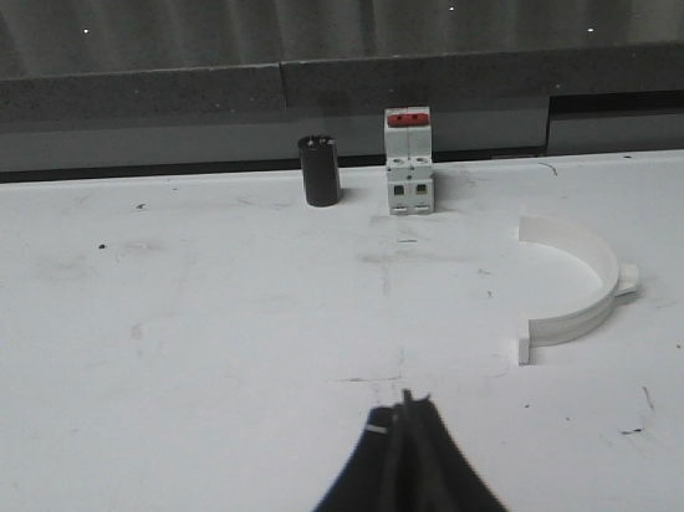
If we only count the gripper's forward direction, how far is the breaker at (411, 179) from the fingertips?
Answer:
Roughly 14.5 in.
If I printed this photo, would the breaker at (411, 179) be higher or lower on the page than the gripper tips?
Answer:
Higher.
